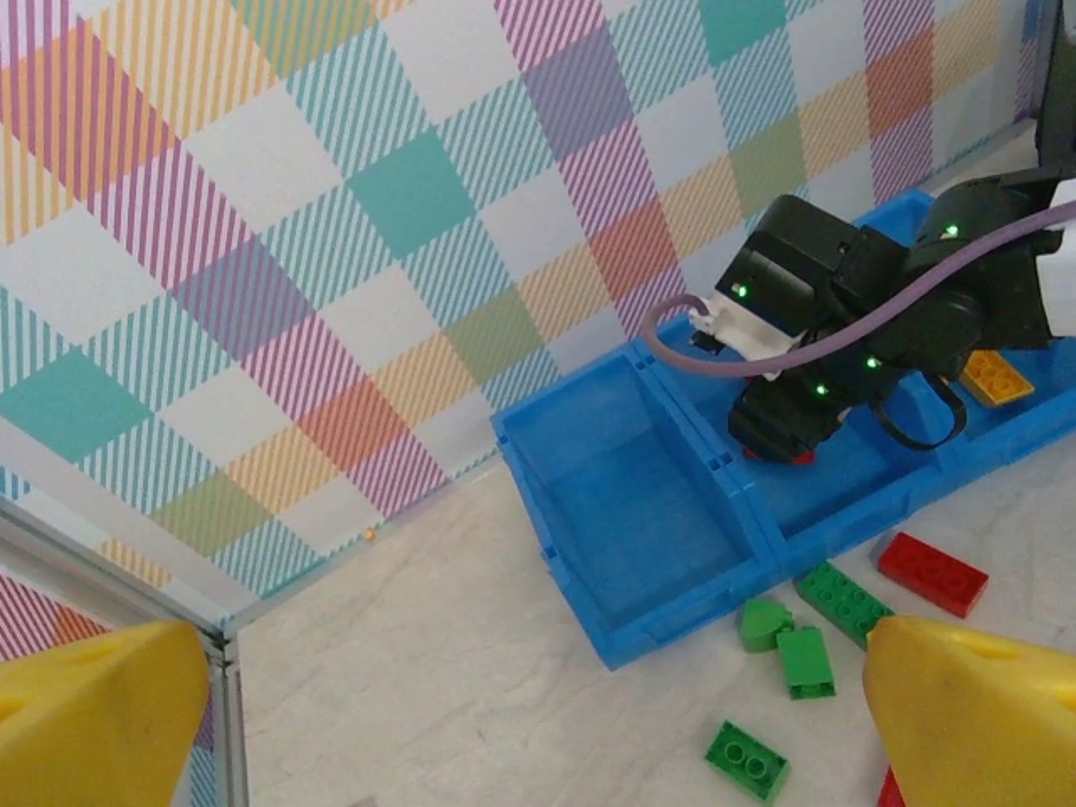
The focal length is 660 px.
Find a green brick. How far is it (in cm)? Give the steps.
Position in the image: (809, 673)
Edge pixels: (784, 669), (827, 659)
Span in pixels = sqrt((827 - 784)**2 + (669 - 659)**2) = 44 px
True span ~ 3.0 cm
Distance from the camera = focal length * true span / span in pixels = 660 * 3.0 / 44 = 45.0 cm
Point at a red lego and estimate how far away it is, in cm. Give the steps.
Position in the image: (920, 567)
Edge pixels: (921, 595), (942, 553)
Span in pixels = sqrt((942 - 921)**2 + (595 - 553)**2) = 47 px
True span ~ 3.5 cm
Distance from the camera = focal length * true span / span in pixels = 660 * 3.5 / 47 = 49.1 cm
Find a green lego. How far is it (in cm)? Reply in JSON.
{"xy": [834, 596], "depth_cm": 49.9}
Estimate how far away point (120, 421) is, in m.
0.594
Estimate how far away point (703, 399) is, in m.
0.681
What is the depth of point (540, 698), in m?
0.554
